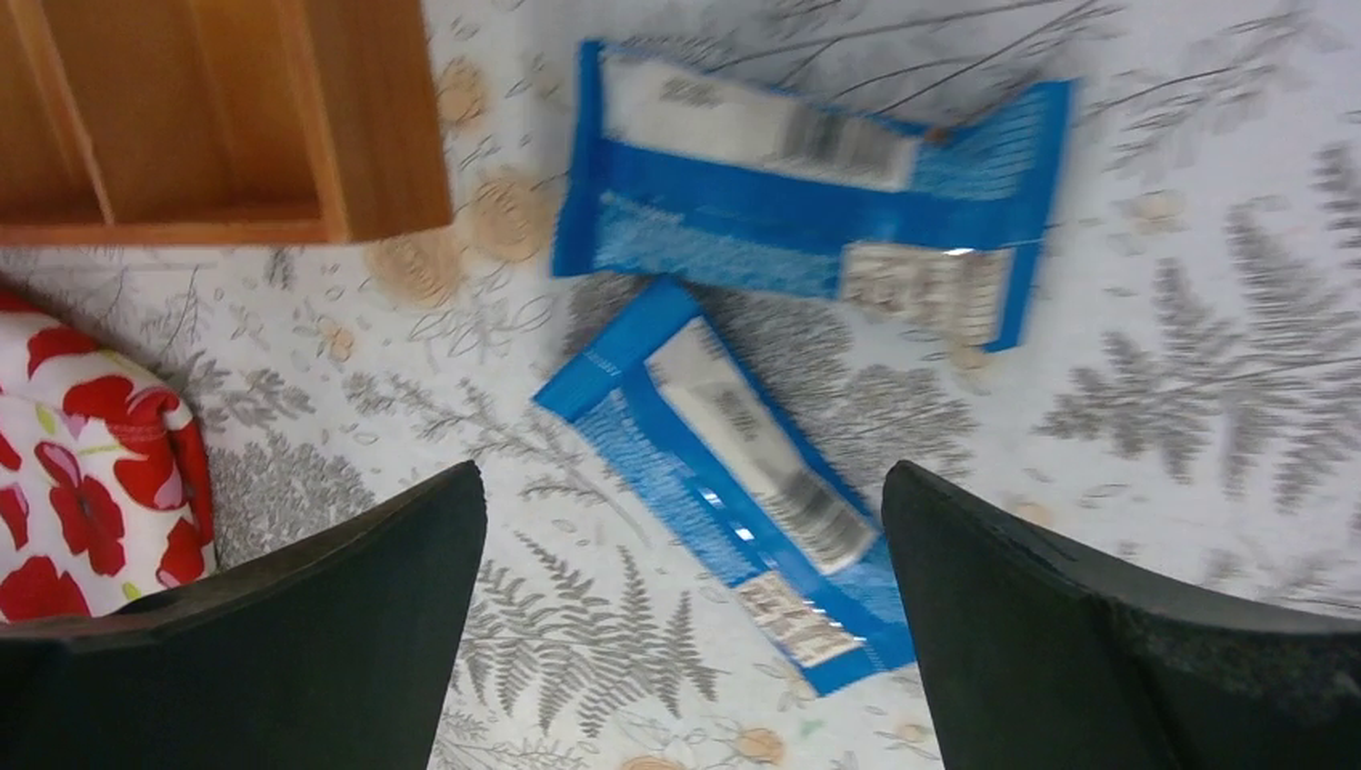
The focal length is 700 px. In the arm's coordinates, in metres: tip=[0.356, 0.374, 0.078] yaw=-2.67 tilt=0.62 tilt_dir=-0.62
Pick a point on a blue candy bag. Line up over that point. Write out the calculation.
Blue candy bag: at (654, 393)
Where the gripper would land: (747, 393)
Offset right in the picture ≈ -0.028 m
Offset up in the picture ≈ -0.002 m
Picture right, in the arm's axes = (cos(yaw), sin(yaw)) = (cos(-2.67), sin(-2.67)) = (-0.891, -0.454)
Picture up, in the arm's axes = (-sin(yaw), cos(yaw)) = (0.454, -0.891)
Move = offset right * picture right + offset up * picture up = -0.028 * (-0.891, -0.454) + (-0.002) * (0.454, -0.891) = (0.024, 0.014) m
Goal = tip + move = (0.356, 0.374) + (0.024, 0.014) = (0.380, 0.388) m
Length of the move = sqrt(0.024^2 + 0.014^2) = 0.028 m
Lined up already (within 0.02 m)? 0.028 >= 0.02, so no
